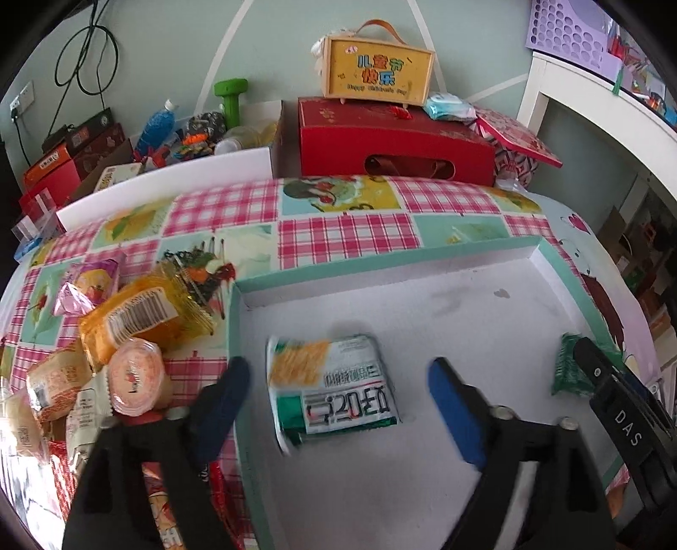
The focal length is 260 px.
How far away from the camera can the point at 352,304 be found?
0.615 ft

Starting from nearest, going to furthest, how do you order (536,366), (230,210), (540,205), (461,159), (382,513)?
(382,513), (536,366), (230,210), (540,205), (461,159)

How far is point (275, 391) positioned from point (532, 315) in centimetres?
21.5

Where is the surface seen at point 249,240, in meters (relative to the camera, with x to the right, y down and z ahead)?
(-0.078, -0.046, 0.219)

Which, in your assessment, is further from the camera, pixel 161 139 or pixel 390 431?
pixel 161 139

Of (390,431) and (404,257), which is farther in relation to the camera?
(404,257)

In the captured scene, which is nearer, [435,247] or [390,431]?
[390,431]

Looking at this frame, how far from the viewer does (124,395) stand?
104 millimetres

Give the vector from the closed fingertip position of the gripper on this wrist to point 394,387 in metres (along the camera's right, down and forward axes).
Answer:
(0.036, 0.025, 0.021)

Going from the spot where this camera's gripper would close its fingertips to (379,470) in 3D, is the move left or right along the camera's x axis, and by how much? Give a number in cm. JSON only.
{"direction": "right", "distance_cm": 2.4}

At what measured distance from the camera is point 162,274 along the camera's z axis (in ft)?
0.506

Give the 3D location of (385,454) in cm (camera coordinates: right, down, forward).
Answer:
(2.8, 9.3, 12.6)

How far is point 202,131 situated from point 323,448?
56.3 cm

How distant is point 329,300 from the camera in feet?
0.621

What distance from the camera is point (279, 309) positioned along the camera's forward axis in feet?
0.602

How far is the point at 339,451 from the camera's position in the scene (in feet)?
0.419

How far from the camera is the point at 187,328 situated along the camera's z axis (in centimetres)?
15.7

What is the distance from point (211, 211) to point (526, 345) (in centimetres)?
31.7

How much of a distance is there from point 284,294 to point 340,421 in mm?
98

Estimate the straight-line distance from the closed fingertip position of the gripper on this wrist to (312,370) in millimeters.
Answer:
14

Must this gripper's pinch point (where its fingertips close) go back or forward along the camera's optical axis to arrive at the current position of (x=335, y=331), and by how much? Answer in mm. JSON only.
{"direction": "forward", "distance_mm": 44}

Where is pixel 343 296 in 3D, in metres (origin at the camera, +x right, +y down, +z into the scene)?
(0.004, 0.004, 0.191)

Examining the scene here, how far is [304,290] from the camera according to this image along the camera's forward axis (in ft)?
0.604

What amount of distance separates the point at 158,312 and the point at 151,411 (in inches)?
2.44

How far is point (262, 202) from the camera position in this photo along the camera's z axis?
0.245 meters

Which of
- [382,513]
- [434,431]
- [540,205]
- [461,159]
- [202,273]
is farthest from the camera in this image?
[461,159]

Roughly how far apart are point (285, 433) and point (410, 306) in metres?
0.125
